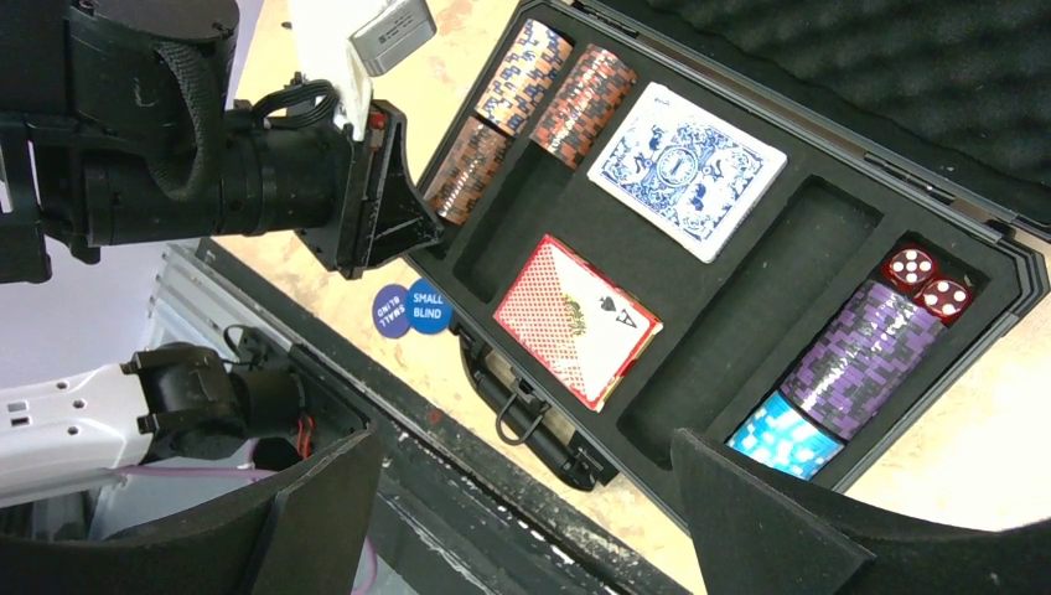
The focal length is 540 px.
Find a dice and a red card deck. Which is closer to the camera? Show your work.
Dice: pixel (910, 269), depth: about 25.2 cm
Red card deck: pixel (585, 329), depth: about 31.9 cm
Comparison: 25.2 < 31.9
Closer: dice
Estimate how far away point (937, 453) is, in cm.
28.3
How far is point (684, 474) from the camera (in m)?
0.13
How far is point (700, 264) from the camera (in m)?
0.29
